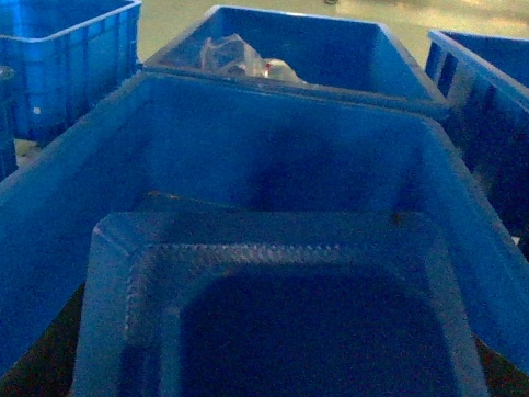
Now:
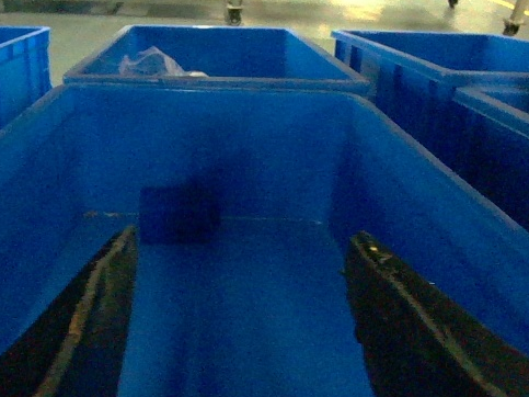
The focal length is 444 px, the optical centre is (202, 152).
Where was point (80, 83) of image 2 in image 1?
[158, 74]
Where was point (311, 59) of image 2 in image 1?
[397, 65]
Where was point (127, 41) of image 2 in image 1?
[212, 23]
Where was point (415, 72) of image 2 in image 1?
[509, 96]
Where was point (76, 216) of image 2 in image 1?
[140, 195]
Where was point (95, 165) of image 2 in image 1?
[164, 150]
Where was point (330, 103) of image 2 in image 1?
[401, 123]
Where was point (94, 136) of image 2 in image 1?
[166, 124]
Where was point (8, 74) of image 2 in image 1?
[98, 46]
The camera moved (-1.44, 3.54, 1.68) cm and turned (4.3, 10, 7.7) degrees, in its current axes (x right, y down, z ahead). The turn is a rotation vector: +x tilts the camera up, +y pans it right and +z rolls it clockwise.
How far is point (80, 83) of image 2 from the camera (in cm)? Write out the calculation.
Match in image 1: (158, 74)
Lens distortion: small
Without the rotation = (158, 74) rotated by (-4.3, -10, -7.7) degrees = (70, 118)
Parallax in y = 118 - 83 = 35 px
Pixels from centre = 118 - 152 = -34 px
Depth = (focal length * move down - pixels from centre * move ahead) / parallax = (444 * 3.54 - (-34) * 1.68) / 35 = (1571.76 - (-57.12)) / 35 = 1628.88 / 35 = 46.5 cm
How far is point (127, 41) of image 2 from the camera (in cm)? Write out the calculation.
Match in image 1: (212, 23)
Lens distortion: small
Without the rotation = (212, 23) rotated by (-4.3, -10, -7.7) degrees = (120, 62)
Parallax in y = 62 - 41 = 21 px
Pixels from centre = 62 - 152 = -90 px
Depth = (focal length * move down - pixels from centre * move ahead) / parallax = (444 * 3.54 - (-90) * 1.68) / 21 = (1571.76 - (-151.2)) / 21 = 1722.96 / 21 = 82.0 cm
